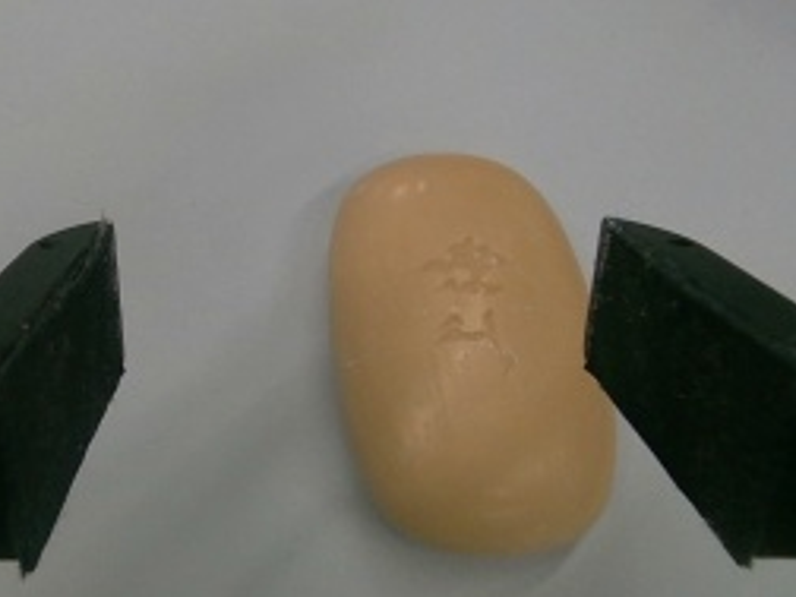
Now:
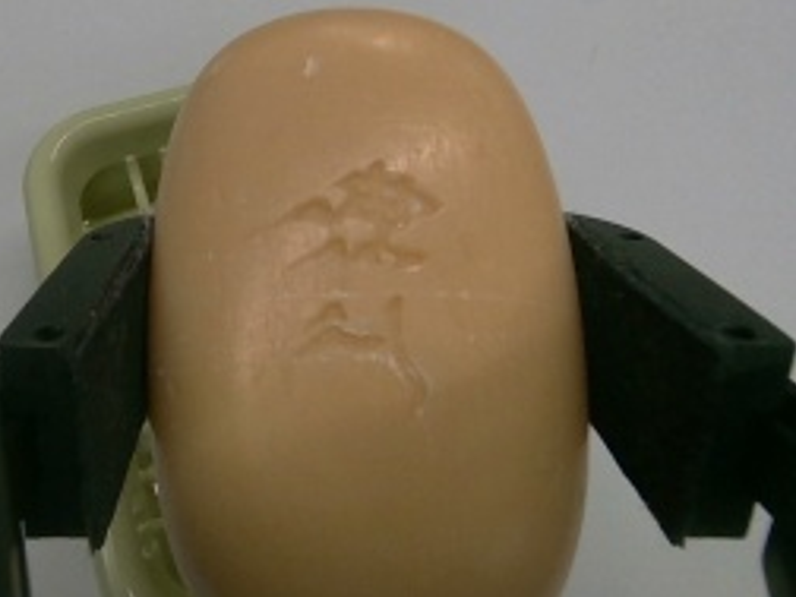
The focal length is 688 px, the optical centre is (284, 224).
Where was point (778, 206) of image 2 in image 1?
hidden
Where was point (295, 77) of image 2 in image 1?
moved
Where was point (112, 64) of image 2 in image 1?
out of view
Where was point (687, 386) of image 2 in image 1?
on the gripper
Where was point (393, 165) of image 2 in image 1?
moved
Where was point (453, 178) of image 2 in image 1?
moved
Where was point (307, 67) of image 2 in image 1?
moved
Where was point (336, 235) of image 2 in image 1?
moved
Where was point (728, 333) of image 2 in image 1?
on the gripper
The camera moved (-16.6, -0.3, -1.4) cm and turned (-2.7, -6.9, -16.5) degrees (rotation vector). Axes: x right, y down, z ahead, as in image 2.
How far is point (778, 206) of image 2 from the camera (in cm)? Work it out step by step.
Same point in image 1: hidden, so can't triangulate
Estimated depth ~ 19.4 cm
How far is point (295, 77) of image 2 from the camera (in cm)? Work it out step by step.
Same point in image 1: it moved, so can't triangulate
Estimated depth ~ 8.5 cm
